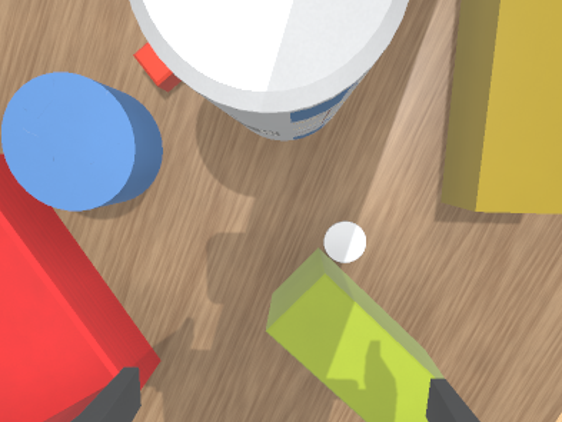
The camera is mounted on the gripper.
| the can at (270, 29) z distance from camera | 8 centimeters |
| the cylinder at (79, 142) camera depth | 17 centimeters |
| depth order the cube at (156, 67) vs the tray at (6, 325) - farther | the tray |
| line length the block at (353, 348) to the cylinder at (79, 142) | 16 centimeters |
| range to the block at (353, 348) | 17 centimeters |
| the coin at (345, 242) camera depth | 21 centimeters |
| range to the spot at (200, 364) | 23 centimeters |
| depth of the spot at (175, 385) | 23 centimeters |
